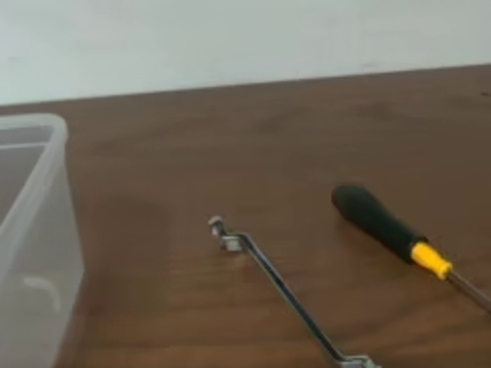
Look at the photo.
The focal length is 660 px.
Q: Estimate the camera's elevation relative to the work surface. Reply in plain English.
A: It's 24.8 cm up.
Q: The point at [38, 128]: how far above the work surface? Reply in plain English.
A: Its height is 9.8 cm.
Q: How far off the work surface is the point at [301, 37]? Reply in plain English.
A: Its height is 4.4 cm.
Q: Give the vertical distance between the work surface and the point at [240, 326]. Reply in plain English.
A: It's 0.0 cm up.
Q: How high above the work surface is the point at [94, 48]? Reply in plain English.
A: It's 5.3 cm up.
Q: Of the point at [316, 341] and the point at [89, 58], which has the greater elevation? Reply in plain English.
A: It's the point at [89, 58].
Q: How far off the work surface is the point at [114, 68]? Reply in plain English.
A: It's 3.2 cm up.
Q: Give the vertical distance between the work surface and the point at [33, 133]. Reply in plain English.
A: It's 9.6 cm up.
